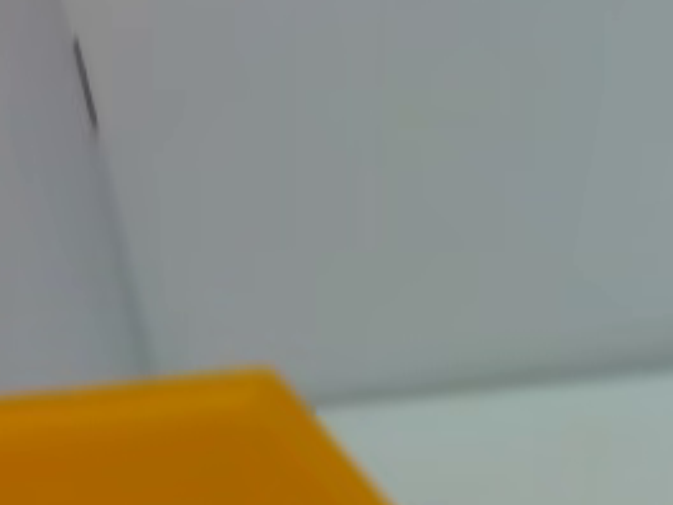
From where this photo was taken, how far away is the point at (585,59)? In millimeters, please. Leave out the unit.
727
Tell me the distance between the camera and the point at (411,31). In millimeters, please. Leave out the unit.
740
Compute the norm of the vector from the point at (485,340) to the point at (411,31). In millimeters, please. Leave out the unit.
156
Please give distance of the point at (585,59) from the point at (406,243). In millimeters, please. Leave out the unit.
124
